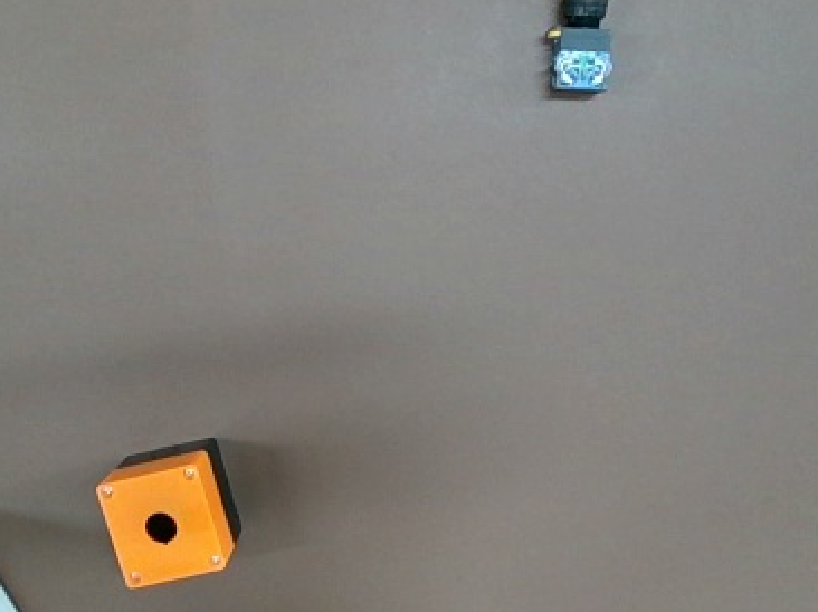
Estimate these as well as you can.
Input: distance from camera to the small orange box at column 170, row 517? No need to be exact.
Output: The depth is 59 cm.
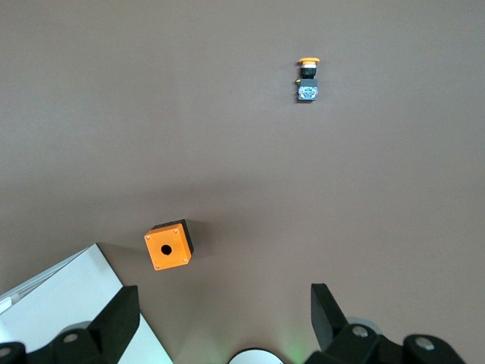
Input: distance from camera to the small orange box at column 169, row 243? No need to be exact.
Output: The depth is 58 cm.
